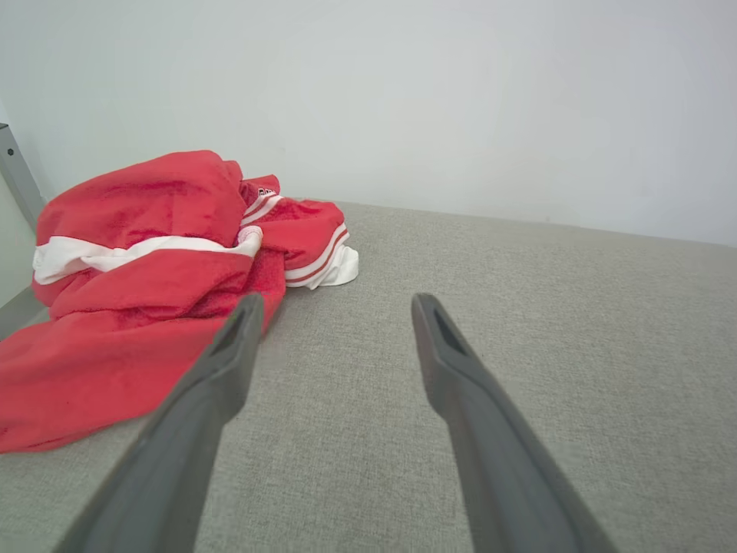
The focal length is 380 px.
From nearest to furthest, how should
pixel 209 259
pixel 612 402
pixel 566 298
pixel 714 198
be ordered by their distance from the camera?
1. pixel 209 259
2. pixel 612 402
3. pixel 566 298
4. pixel 714 198

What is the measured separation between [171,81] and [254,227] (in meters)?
0.446

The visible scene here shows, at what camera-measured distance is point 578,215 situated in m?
0.594

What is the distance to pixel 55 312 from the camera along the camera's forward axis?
22.3 cm

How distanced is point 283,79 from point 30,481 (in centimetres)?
52.6

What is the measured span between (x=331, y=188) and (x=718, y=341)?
0.491 metres

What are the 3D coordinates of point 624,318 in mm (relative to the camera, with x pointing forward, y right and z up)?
(294, 190, -31)

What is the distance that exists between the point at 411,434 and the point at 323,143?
1.545 ft

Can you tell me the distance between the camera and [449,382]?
81 millimetres

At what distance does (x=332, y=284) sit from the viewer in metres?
0.303

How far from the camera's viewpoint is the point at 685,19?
441 mm

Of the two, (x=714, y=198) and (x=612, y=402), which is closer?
(x=612, y=402)

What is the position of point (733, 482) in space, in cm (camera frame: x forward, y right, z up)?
(20.3, 19.0, -10.8)

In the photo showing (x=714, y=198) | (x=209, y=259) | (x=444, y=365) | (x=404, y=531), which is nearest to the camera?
(x=444, y=365)

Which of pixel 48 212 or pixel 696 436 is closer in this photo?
pixel 696 436

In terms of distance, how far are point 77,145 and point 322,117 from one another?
0.464 meters

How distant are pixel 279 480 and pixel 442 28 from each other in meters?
0.522

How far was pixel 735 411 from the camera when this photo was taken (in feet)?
0.773

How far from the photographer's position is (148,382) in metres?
0.206

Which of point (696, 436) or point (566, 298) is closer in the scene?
point (696, 436)

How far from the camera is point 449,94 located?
51.2 centimetres

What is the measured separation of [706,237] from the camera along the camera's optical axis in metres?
0.593

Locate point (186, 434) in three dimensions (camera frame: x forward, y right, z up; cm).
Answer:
(6.5, -3.3, -2.9)
